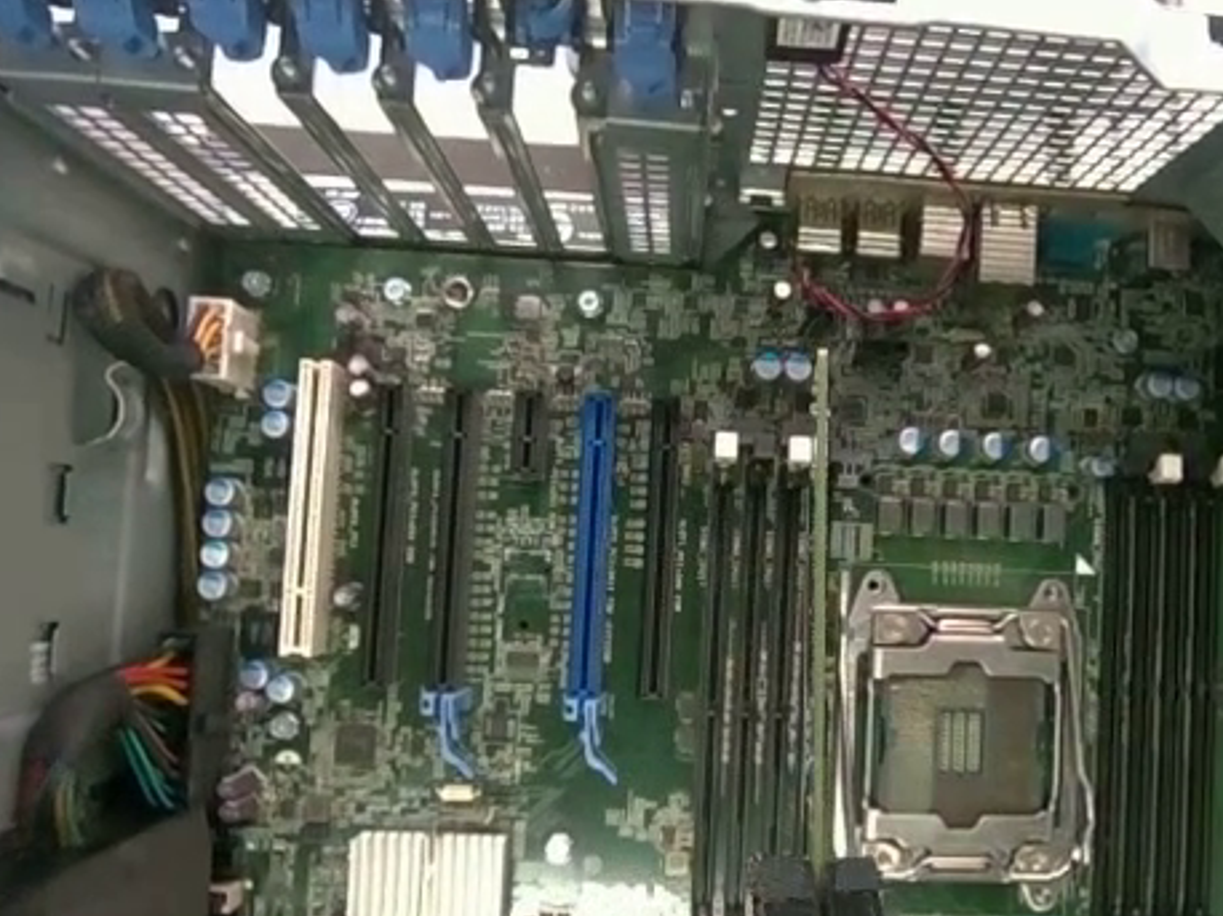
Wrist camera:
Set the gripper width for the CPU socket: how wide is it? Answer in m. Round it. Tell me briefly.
0.07 m wide.
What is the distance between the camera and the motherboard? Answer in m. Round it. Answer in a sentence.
It's 0.32 m away.
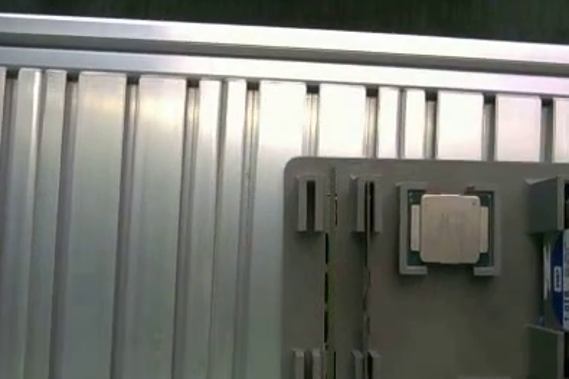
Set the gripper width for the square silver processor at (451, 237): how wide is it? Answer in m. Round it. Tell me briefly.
0.04 m wide.
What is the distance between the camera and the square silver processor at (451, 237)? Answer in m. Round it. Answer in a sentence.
It's 0.36 m away.
